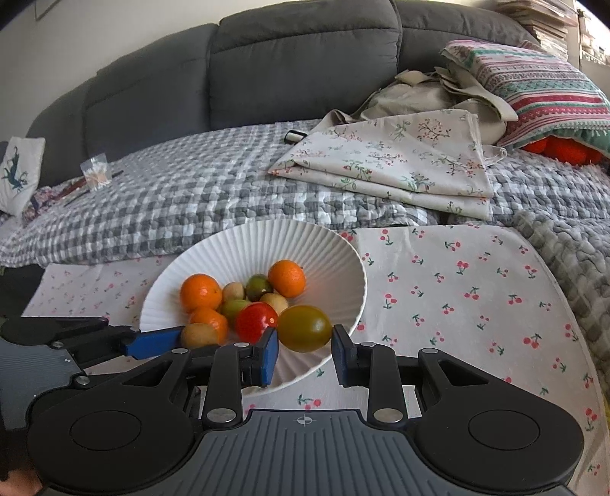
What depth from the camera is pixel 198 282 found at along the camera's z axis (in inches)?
9.78

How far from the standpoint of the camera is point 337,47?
0.612 meters

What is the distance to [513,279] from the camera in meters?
0.228

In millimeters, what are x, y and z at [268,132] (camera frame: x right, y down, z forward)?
(-95, -328, 656)

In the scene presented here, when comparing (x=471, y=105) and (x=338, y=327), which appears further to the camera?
(x=471, y=105)

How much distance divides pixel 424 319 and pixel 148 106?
1.006 m

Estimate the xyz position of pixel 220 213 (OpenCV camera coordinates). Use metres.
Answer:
(-0.115, -0.067, 0.367)

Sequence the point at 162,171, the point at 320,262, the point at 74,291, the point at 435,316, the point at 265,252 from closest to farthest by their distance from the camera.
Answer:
the point at 435,316 < the point at 320,262 < the point at 265,252 < the point at 74,291 < the point at 162,171

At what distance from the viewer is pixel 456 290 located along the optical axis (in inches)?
9.85

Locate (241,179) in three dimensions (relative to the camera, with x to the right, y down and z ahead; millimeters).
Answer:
(-97, -125, 404)

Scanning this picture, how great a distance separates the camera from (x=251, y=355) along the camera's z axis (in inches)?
3.88

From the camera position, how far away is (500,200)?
1.025 ft

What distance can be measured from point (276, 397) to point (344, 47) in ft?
2.673

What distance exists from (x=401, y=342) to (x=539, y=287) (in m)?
0.152

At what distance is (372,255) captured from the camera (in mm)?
303

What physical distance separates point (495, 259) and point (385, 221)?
0.134m

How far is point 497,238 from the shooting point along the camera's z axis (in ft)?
0.889

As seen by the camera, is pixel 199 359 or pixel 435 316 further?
pixel 435 316

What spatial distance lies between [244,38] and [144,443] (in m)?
0.972

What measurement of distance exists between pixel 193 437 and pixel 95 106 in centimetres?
126.8

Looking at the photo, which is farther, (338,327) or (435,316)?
(435,316)

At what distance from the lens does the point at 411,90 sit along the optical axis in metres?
0.514

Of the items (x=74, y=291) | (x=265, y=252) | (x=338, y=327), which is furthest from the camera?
(x=74, y=291)
